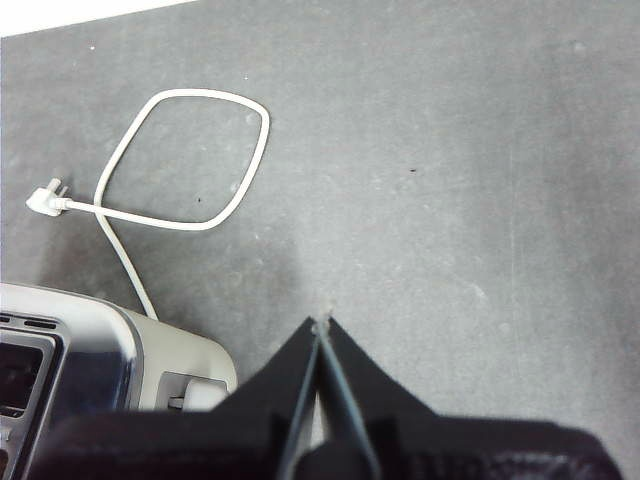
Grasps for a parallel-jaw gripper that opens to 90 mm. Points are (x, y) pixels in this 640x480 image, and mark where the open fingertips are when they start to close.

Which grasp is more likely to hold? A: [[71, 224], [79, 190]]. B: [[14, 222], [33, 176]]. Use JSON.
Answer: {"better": "A", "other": "misses"}

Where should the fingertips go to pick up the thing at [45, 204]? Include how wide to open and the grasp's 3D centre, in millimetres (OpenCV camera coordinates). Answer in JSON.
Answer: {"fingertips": [[77, 220], [85, 194]], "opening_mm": 31, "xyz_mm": [-266, -34, 490]}

